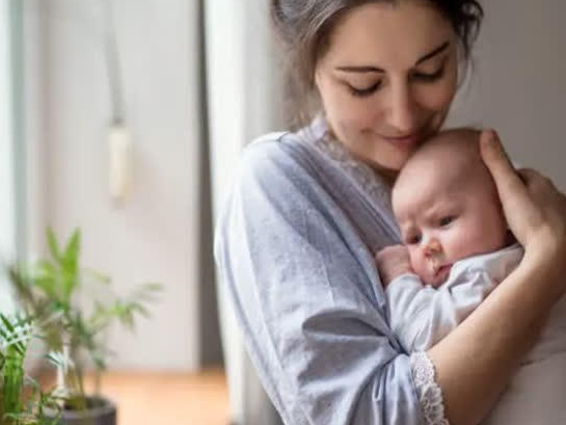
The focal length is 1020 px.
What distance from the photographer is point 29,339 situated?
1182 mm

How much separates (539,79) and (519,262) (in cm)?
93

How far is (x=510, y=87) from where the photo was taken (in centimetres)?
207

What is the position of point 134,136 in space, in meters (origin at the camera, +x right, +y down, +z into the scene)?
(-0.34, -0.17, 2.31)

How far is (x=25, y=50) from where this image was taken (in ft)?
7.40

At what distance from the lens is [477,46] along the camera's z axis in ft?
6.76

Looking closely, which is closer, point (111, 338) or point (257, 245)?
point (257, 245)

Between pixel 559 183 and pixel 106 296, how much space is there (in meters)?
1.01

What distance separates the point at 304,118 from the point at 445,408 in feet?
1.82

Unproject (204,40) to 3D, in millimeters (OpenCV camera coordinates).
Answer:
(-178, -389, 2297)

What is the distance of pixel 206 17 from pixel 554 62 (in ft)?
2.46

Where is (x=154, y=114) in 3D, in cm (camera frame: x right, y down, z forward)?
(-29, -22, 230)

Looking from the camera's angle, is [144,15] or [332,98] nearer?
[332,98]

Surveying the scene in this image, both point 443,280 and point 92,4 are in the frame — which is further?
point 92,4

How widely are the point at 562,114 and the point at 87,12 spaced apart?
1.04 metres

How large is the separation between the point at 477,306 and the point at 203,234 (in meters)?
1.25

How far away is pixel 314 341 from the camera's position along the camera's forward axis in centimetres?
113

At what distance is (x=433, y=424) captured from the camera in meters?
1.11

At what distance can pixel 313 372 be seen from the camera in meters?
1.13

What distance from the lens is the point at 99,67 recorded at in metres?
2.28

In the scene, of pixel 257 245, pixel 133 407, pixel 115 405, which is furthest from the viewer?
pixel 133 407

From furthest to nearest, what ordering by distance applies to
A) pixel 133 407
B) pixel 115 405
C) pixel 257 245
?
pixel 133 407, pixel 115 405, pixel 257 245

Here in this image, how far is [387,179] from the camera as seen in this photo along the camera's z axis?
139 centimetres
